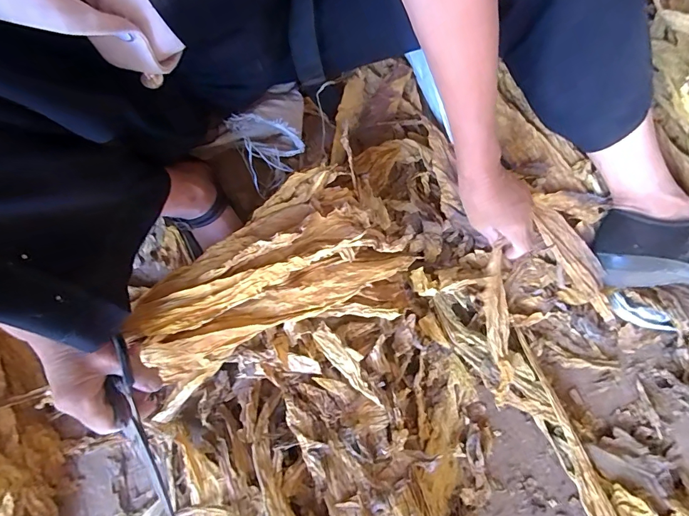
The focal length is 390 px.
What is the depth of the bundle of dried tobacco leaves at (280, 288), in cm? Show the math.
Edge pixels: (157, 421), (414, 257)
True span: about 33.7 cm
Apparent span = sqrt((414 - 157)^2 + (421 - 257)^2) = 305 px
Distance from the camera = focal length * true span / apparent span = 390 * 33.7 / 305 = 43.1 cm
